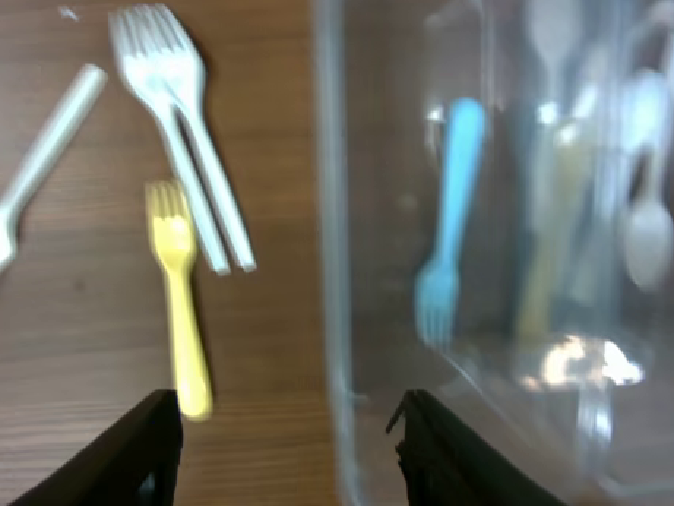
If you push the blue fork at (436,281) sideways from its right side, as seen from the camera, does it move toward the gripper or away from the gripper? Toward the gripper.
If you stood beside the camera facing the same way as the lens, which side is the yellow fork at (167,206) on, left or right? Left.
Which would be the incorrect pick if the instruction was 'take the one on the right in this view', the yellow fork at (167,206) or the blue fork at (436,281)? The yellow fork.
